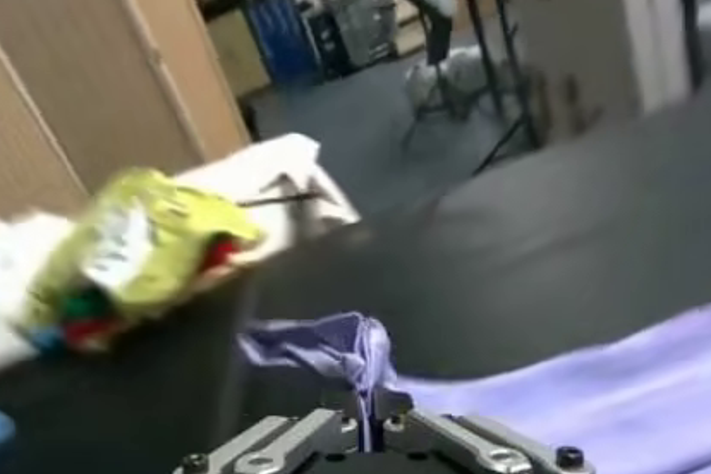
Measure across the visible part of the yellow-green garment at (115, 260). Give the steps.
Physical span ≈ 30.9 cm
Edges: (22, 329), (207, 194)
Span in the image = √((207 - 22)² + (329 - 194)²) = 229 px
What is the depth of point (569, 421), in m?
0.287
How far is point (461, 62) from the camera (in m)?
3.509
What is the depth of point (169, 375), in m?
0.528
